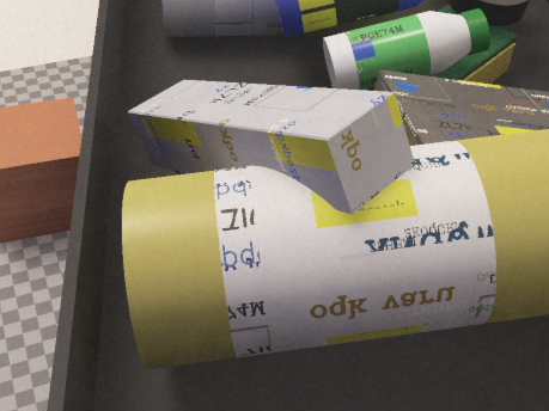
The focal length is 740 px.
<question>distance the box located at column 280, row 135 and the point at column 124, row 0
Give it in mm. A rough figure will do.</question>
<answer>Approx. 389 millimetres.</answer>
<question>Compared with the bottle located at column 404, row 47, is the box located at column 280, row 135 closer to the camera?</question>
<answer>Yes.</answer>
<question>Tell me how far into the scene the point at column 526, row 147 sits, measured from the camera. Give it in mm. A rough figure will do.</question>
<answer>Approx. 329 millimetres.</answer>
